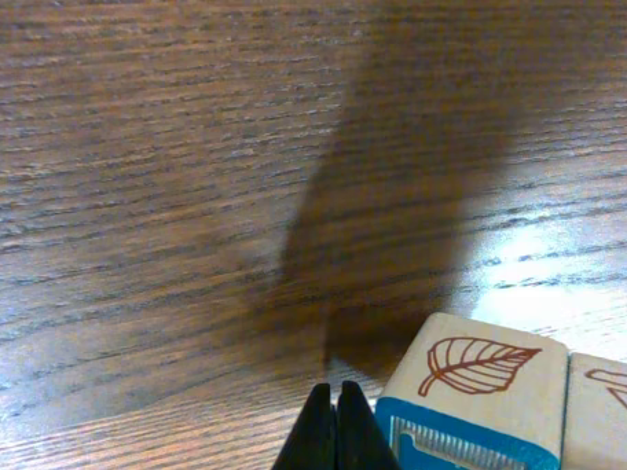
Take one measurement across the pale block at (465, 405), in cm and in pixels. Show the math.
True span ≈ 3.2 cm
Edge pixels: (379, 398), (563, 413)
Apparent span = sqrt((563 - 379)^2 + (413 - 398)^2) = 185 px
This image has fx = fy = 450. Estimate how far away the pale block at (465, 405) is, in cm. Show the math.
Depth = focal length * true span / apparent span = 450 * 3.2 / 185 = 7.8 cm
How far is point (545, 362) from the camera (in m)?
0.085
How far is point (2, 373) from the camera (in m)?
0.078
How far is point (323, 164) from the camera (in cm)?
8.2
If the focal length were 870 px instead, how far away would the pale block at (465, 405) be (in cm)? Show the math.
Depth = focal length * true span / apparent span = 870 * 3.2 / 185 = 15.0 cm
